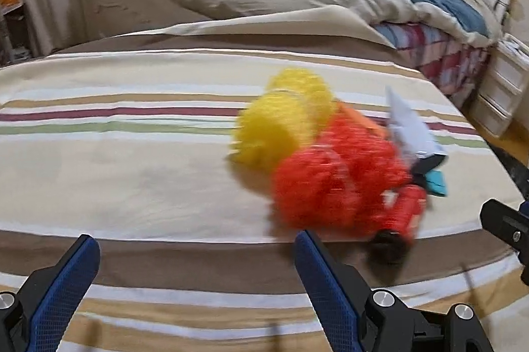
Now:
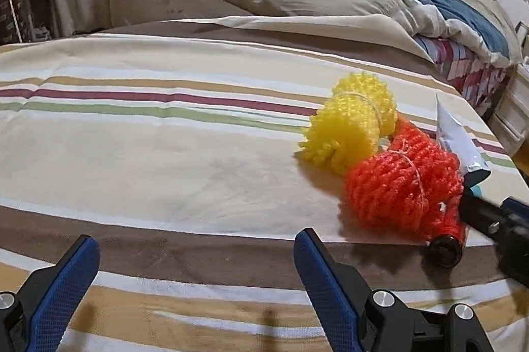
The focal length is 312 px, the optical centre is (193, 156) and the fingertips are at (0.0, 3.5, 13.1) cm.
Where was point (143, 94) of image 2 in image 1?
[88, 111]
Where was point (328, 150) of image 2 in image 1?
[253, 150]
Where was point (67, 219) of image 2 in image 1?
[13, 232]
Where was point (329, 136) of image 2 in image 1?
[253, 136]
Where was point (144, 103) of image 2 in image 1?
[87, 120]
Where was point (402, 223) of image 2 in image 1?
[330, 220]
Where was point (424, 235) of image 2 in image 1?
[364, 230]
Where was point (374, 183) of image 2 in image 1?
[295, 180]
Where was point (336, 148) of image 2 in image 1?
[261, 147]
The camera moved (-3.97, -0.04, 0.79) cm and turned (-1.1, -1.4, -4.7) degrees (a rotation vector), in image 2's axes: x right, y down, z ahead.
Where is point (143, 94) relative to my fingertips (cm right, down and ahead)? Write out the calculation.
Same point in image 1: (88, 111)
Lens distortion: too large to triangulate
Depth ≈ 24.6 cm
Right of the camera ≈ -4.1 cm
Down from the camera ≈ -5.0 cm
From the fingertips = (right, down, depth) - fingertips = (-4.1, -5.0, 24.6) - (0.0, 3.5, 13.1) = (-4.1, -8.5, 11.5) cm
Between the fingers? no
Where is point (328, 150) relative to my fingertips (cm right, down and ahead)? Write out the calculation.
Same point in image 1: (253, 150)
Lens distortion: too large to triangulate
Depth ≈ 17.8 cm
Right of the camera ≈ 8.3 cm
Down from the camera ≈ -0.4 cm
From the fingertips = (right, down, depth) - fingertips = (8.3, -0.4, 17.8) - (0.0, 3.5, 13.1) = (8.3, -3.9, 4.7) cm
Between the fingers? no
